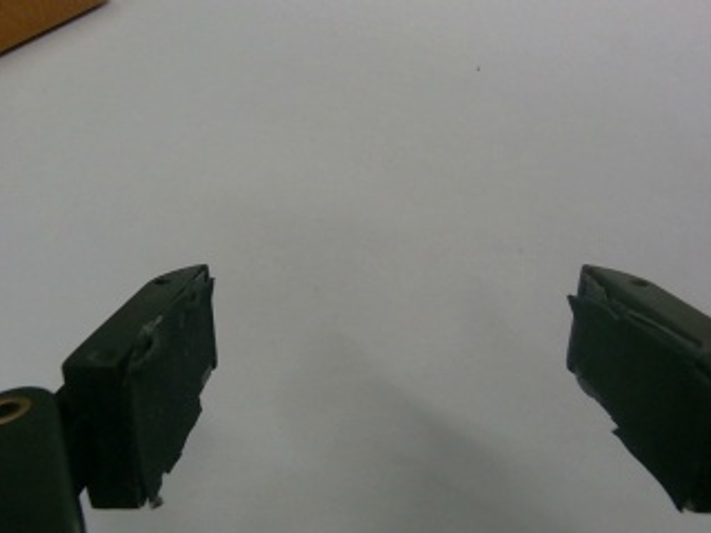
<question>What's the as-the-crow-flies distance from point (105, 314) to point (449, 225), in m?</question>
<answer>I get 0.116 metres.</answer>
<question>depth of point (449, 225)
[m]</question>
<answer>0.174 metres, roughly.</answer>
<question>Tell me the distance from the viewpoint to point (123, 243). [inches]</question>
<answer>Its depth is about 6.0 inches.</answer>
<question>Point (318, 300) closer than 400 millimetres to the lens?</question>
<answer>yes</answer>
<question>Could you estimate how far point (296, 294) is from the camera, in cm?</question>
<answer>About 14.9 centimetres.</answer>
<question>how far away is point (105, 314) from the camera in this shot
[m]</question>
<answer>Close to 0.138 metres.</answer>
